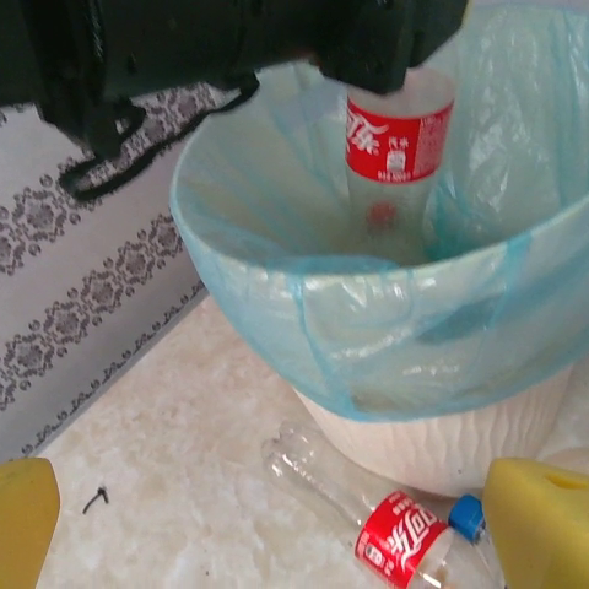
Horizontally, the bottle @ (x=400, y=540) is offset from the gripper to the right.
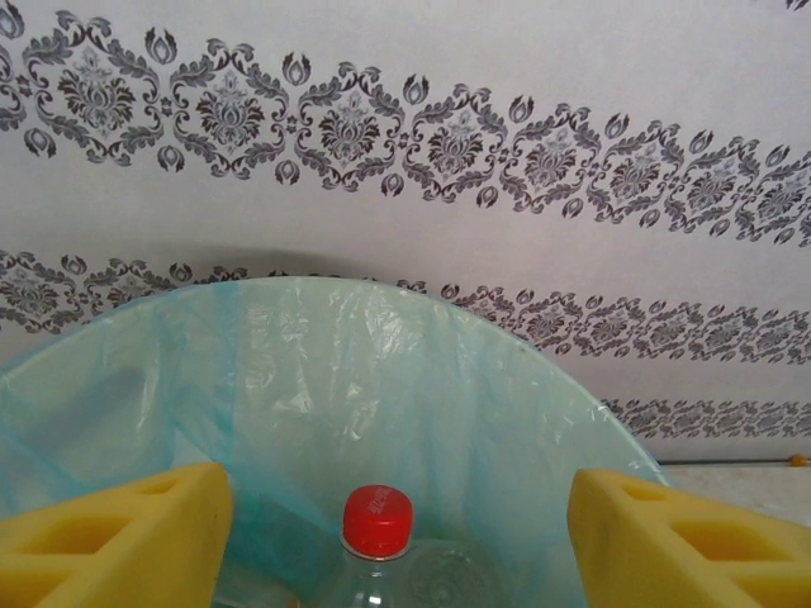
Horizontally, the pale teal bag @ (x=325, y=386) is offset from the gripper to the left.
